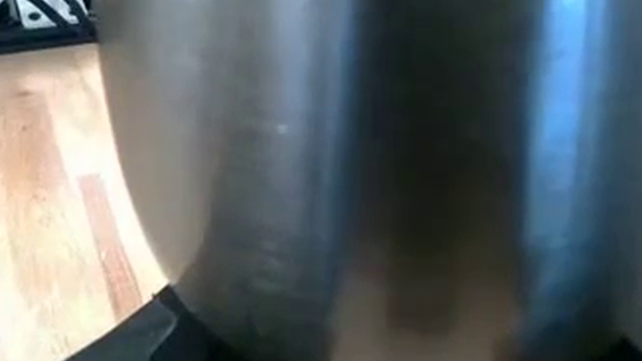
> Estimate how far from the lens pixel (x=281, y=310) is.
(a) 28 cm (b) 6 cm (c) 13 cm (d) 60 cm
b
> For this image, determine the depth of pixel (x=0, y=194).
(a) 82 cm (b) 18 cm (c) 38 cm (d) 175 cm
c
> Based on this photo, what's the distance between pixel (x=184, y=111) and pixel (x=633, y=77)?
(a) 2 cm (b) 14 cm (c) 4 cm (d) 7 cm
c
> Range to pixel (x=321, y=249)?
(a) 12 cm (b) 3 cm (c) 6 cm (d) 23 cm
c
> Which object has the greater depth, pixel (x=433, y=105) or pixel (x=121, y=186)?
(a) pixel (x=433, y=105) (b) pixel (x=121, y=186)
b
